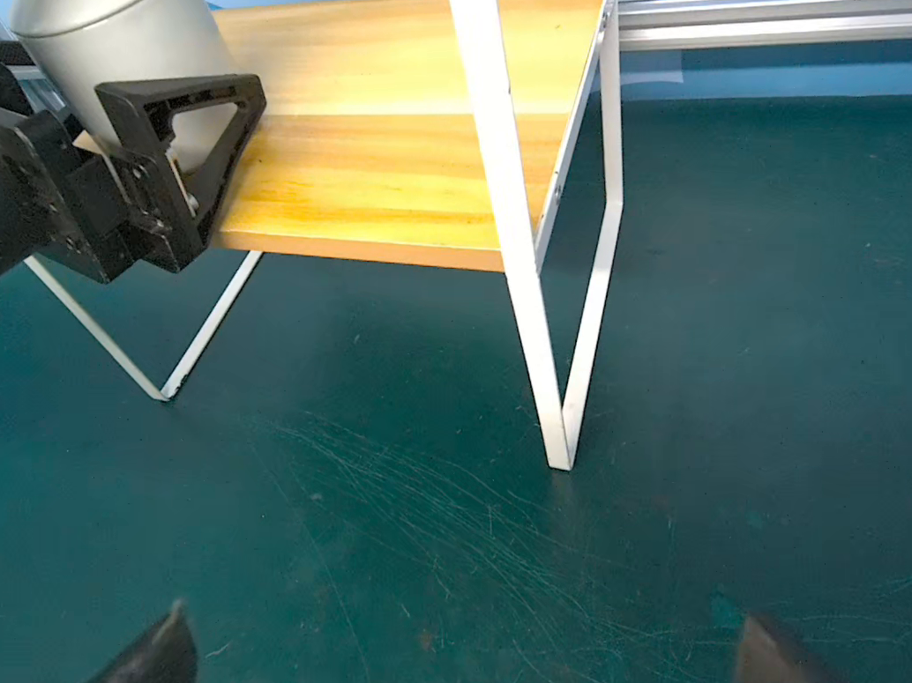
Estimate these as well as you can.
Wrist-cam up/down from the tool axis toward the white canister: up
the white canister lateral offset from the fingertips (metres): left by 0.143
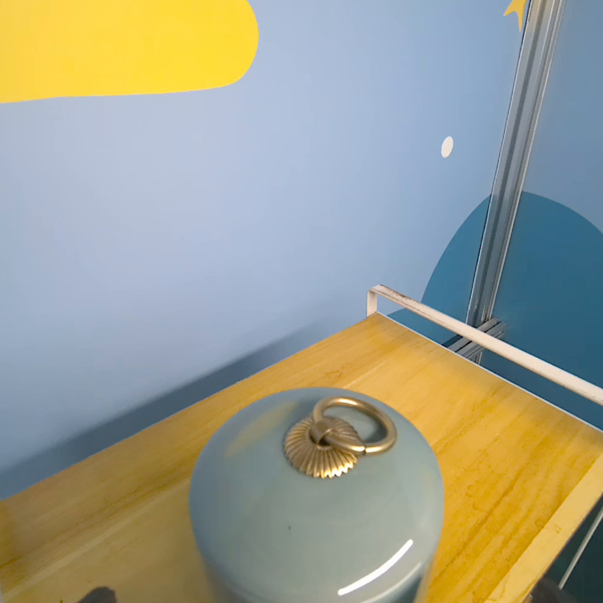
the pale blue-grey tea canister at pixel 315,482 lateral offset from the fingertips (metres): left by 0.002
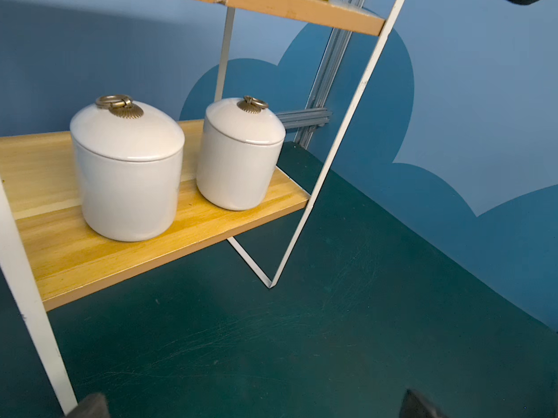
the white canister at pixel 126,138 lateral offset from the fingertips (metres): left by 0.080
